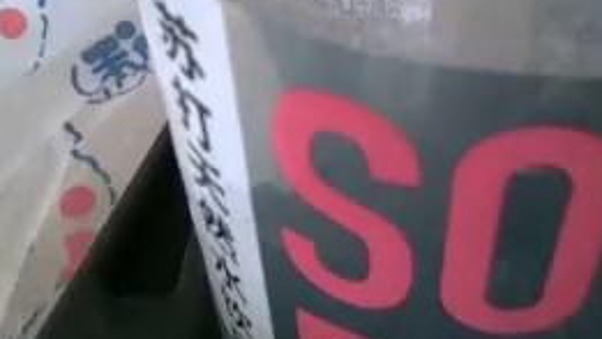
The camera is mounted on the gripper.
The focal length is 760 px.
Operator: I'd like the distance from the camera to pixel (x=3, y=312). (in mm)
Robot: It's roughly 366 millimeters from the lens.
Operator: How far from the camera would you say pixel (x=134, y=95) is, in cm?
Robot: Close to 39 centimeters.
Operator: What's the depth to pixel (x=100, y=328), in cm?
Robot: About 8 centimeters.
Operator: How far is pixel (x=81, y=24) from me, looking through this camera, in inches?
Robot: Somewhere near 12 inches.
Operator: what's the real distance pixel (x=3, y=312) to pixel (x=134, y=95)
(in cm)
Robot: It's about 12 centimeters.
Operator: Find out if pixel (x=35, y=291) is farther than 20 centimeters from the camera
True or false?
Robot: true
